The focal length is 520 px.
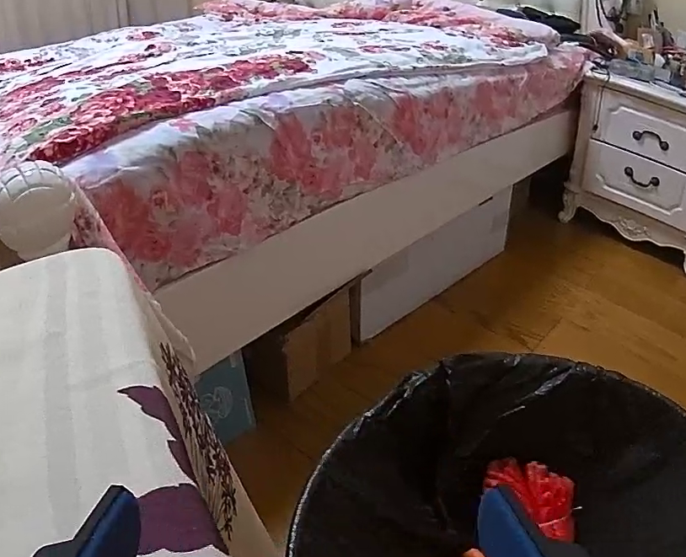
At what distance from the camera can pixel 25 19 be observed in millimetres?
2136

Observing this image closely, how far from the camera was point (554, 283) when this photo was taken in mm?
1410

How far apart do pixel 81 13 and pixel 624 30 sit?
2.626m

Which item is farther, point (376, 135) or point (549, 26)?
point (549, 26)

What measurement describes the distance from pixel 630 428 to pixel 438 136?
0.803 m

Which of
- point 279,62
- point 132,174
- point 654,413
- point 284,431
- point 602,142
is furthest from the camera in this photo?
point 602,142

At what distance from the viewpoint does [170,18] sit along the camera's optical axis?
9.206 ft

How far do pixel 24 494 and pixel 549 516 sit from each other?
29.1cm

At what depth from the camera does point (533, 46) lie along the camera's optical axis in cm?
130.0

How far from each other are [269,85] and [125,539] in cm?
72.3

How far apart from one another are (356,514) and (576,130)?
1.689m

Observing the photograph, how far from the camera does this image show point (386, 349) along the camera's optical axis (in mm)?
1175

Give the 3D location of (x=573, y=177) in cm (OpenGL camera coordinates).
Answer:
(78.0, 36.4, -163.3)

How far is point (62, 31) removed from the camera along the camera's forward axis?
2.329 m

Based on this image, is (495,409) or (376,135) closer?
(495,409)

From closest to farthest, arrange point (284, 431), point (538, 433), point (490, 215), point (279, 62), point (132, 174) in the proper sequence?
point (538, 433), point (132, 174), point (279, 62), point (284, 431), point (490, 215)

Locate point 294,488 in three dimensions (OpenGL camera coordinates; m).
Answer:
(-0.083, -0.365, -0.856)

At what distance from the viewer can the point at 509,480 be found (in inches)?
12.12

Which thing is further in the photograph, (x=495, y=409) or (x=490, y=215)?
(x=490, y=215)

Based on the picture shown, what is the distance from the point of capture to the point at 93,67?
107.3 cm

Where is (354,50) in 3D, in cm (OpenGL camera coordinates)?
(2.6, 43.7, -92.7)

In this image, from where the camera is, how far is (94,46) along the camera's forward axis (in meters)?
1.712

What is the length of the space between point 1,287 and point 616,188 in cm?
170.2
